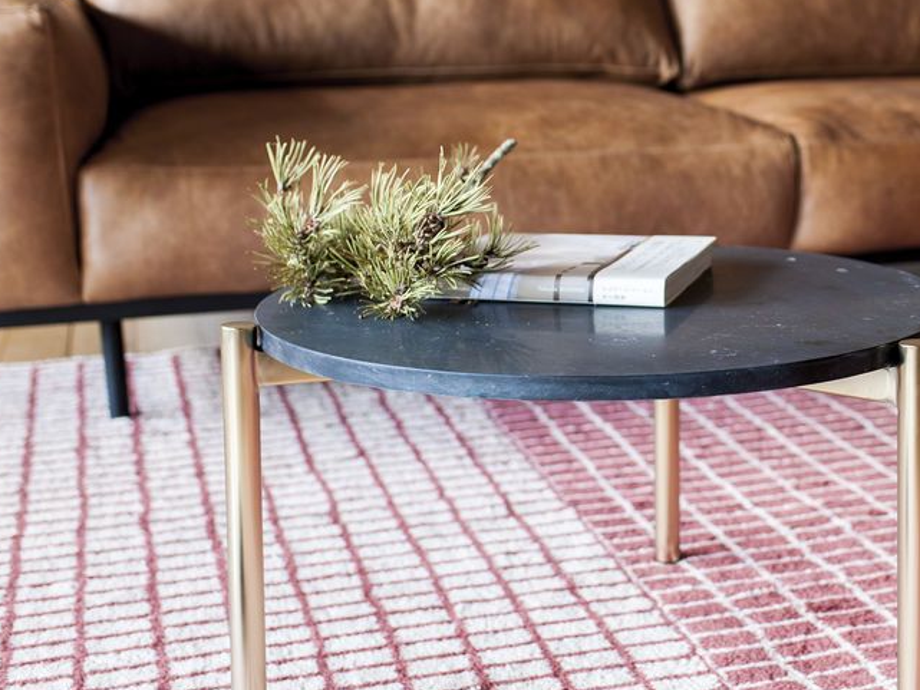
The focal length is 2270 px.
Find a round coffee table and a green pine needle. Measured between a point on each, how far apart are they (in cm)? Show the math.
Round coffee table: at (617, 363), depth ~ 187.6 cm
Green pine needle: at (381, 230), depth ~ 203.7 cm
Difference across the image ~ 24.3 cm
Depth difference = 203.7 - 187.6 = 16.1 cm
Straight-line distance = sqrt(difference across the image**2 + depth difference**2) = sqrt(24.3**2 + 16.1**2) = 29.1 cm
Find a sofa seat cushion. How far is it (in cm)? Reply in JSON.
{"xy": [544, 184], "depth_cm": 301.3}
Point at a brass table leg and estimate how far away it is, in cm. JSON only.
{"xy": [913, 560], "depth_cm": 197.4}
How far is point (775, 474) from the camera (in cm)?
280.1
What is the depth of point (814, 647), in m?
2.273
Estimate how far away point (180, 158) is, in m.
2.905
